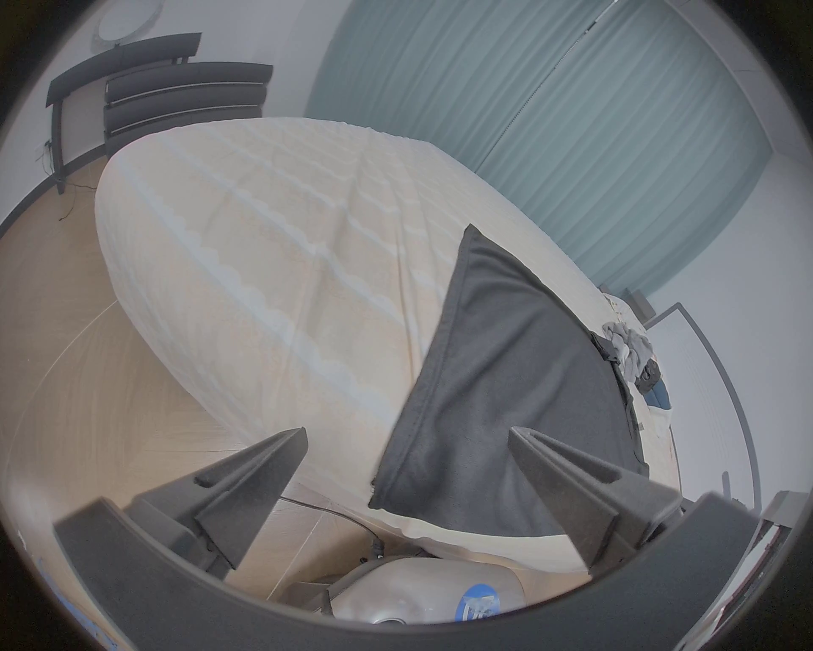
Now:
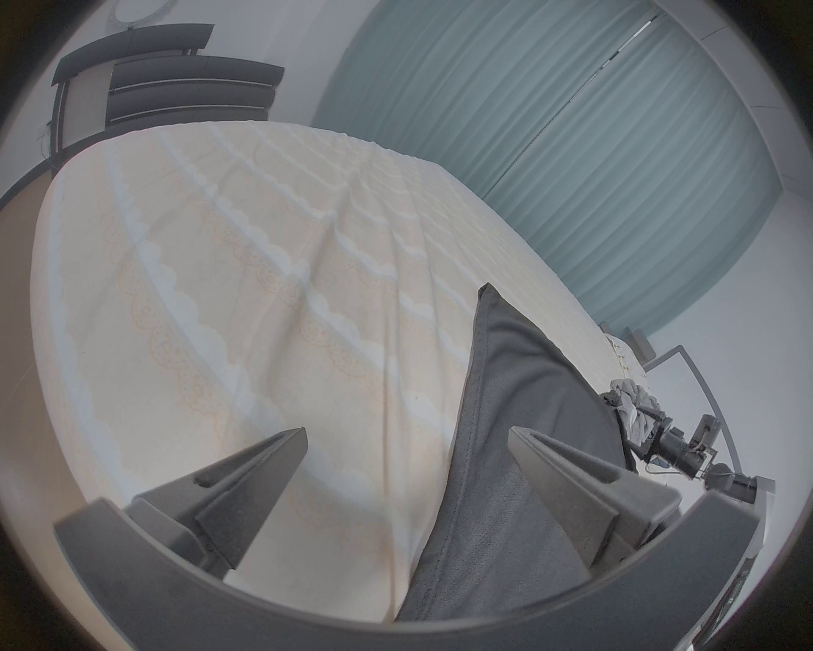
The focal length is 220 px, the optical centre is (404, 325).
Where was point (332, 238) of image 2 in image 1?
[355, 192]
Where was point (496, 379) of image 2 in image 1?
[476, 278]
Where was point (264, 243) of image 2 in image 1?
[314, 193]
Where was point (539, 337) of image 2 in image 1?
[516, 265]
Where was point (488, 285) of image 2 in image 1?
[470, 225]
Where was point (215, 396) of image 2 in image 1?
[303, 254]
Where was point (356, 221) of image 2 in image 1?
[368, 183]
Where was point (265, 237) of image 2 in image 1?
[314, 190]
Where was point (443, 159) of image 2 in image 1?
[434, 137]
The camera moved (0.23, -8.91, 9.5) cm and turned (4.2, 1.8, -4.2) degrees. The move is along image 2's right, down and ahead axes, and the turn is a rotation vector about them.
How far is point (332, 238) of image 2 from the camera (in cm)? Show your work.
Same point in image 1: (355, 192)
Lens distortion: too large to triangulate
Estimated depth ≈ 19.4 cm
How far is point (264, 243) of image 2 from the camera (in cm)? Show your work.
Same point in image 1: (314, 193)
Lens distortion: too large to triangulate
Estimated depth ≈ 14.7 cm
